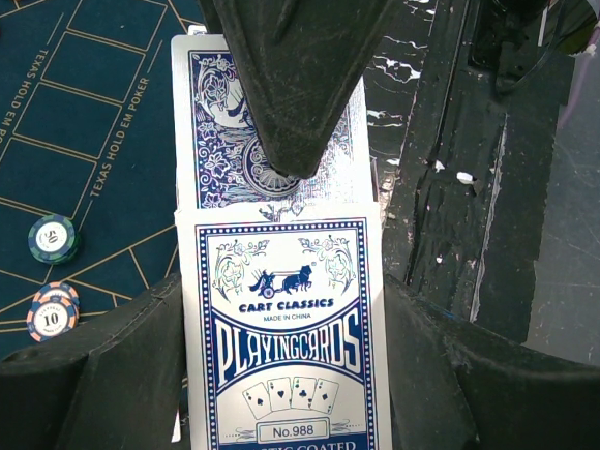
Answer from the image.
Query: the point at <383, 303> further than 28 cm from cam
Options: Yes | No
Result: No
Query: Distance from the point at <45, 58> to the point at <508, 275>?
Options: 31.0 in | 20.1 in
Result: 20.1 in
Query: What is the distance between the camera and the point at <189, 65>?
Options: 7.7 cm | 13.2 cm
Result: 13.2 cm
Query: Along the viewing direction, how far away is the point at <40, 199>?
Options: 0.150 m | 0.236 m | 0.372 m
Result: 0.372 m
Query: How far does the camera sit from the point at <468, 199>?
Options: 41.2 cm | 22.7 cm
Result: 41.2 cm
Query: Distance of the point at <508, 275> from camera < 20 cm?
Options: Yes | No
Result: No
